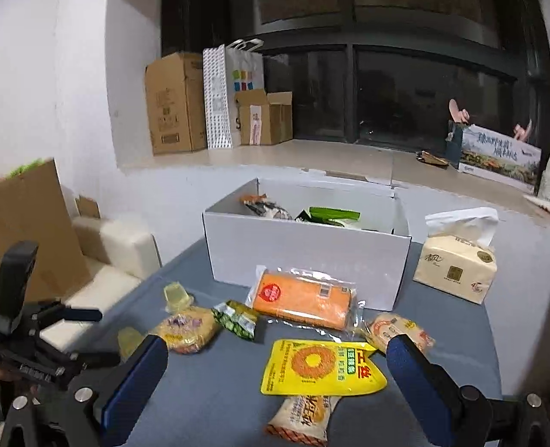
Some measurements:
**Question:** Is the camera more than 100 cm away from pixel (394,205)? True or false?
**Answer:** False

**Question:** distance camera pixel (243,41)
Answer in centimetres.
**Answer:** 84.5

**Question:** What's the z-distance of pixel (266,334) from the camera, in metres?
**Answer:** 0.314

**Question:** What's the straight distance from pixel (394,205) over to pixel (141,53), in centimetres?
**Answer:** 107.2

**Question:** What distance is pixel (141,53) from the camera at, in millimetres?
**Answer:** 812

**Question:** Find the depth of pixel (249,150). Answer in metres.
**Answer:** 0.840

